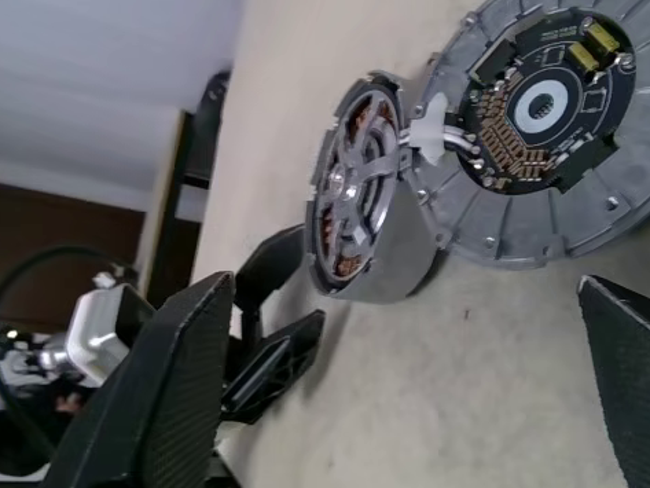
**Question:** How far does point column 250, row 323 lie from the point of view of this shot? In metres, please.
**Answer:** Approximately 0.321 meters.

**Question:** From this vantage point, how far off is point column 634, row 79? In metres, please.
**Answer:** Approximately 0.119 meters.

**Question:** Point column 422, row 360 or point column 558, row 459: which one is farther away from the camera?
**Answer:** Point column 422, row 360.

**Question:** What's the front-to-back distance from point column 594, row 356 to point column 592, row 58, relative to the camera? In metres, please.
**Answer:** Approximately 0.032 meters.

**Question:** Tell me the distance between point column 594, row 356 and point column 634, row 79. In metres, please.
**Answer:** Approximately 0.066 meters.

